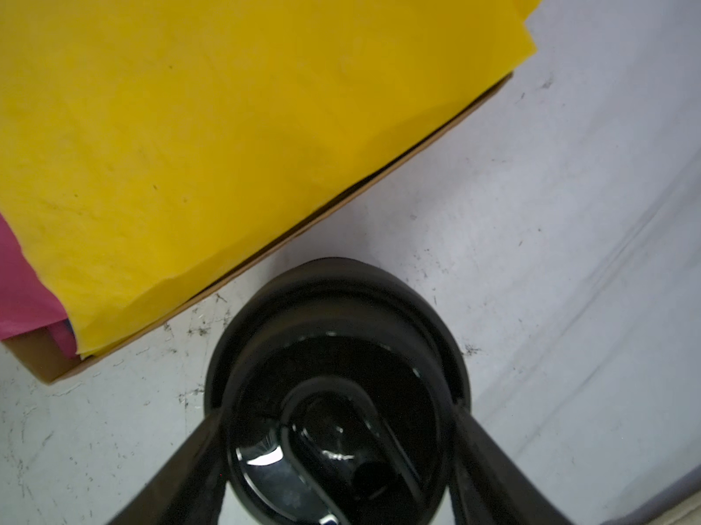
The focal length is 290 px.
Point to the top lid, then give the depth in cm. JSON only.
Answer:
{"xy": [338, 436], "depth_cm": 8.8}

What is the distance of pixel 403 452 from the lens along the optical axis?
8.7 centimetres

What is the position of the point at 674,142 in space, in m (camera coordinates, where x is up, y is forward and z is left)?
(0.061, 0.169, -0.174)

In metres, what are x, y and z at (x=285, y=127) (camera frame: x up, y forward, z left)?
(0.049, 0.112, 0.026)

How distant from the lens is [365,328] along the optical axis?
0.081 metres

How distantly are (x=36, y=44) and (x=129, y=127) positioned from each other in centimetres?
4.0

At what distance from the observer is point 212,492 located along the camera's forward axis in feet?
0.209

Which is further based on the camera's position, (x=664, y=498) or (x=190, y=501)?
(x=664, y=498)

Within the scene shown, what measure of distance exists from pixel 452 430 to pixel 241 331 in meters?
0.067

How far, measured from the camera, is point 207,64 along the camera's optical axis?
0.351ft

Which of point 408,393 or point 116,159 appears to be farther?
point 116,159

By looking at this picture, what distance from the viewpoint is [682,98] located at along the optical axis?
6.50 inches

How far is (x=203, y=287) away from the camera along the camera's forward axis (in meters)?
0.119

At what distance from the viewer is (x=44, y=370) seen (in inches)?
4.30

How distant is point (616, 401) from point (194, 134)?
269 millimetres

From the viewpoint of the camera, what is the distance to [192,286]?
0.390 ft

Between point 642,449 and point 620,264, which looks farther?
point 642,449

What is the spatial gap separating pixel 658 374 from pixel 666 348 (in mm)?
15
